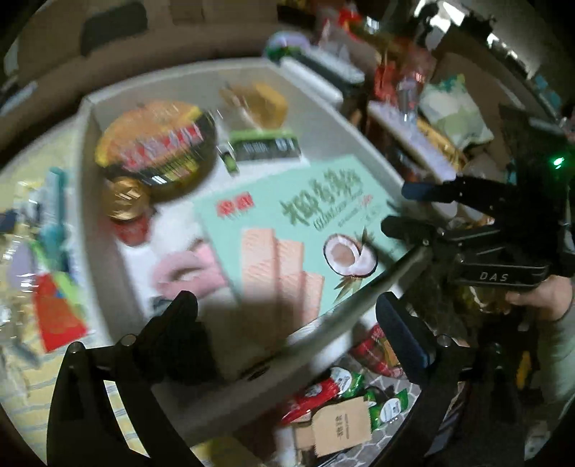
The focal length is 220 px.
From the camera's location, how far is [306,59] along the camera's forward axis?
1.094 feet

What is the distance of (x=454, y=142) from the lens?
0.74 meters

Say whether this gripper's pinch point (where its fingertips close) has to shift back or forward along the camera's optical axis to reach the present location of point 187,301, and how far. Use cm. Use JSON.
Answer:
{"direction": "back", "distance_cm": 3.4}

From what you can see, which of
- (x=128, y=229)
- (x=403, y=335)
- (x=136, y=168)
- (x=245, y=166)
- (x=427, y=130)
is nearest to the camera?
(x=403, y=335)

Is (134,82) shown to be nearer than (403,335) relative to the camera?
No

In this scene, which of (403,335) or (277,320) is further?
(277,320)

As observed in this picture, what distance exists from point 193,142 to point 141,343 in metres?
0.24

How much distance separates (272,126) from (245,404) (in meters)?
0.37

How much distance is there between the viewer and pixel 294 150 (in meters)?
0.32

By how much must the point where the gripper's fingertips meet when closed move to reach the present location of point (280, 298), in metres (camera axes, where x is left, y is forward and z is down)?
(0.004, 0.031, 0.015)

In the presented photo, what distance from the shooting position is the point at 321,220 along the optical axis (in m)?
0.20

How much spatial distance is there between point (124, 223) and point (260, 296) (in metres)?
0.14

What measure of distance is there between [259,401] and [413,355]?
0.09 meters

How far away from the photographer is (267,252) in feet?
0.58

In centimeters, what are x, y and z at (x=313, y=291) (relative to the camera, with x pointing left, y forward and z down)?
(-2.1, 16.9, 4.6)

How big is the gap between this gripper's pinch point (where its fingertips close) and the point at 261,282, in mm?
39

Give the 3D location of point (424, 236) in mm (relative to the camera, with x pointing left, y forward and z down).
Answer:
(-101, 140, 3)

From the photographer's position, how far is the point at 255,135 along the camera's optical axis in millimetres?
305

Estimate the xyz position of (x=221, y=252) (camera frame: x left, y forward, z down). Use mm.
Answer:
(50, 169, 16)

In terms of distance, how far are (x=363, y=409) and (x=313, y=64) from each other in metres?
0.52

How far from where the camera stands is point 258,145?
0.30m

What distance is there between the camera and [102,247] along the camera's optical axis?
14.4 cm

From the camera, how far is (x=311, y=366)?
0.374 feet

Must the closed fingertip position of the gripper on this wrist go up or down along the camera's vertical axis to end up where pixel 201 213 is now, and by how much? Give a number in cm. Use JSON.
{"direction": "up", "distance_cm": 5.1}

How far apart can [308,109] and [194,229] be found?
0.24m

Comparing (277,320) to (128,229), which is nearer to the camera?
(277,320)

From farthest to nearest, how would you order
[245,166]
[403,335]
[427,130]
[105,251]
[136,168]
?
[427,130]
[245,166]
[136,168]
[105,251]
[403,335]
